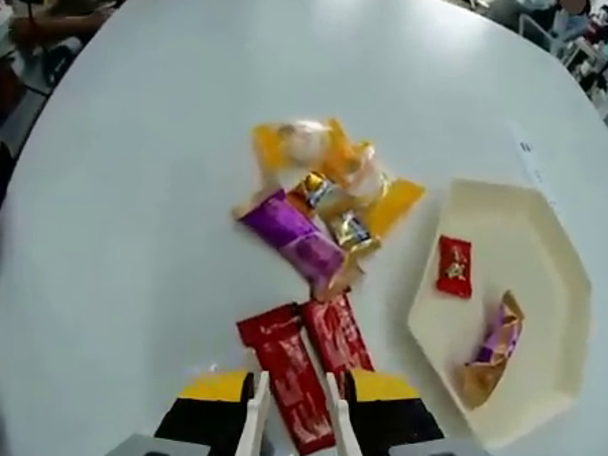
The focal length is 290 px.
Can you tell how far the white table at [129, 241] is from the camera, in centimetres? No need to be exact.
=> 18 cm
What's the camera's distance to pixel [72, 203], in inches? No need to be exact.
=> 7 in
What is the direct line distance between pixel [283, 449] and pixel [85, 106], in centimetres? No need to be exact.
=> 36 cm
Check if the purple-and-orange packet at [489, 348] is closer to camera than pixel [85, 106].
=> yes
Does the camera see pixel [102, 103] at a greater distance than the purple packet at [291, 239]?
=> yes
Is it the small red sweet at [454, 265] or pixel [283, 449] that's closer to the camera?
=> pixel [283, 449]
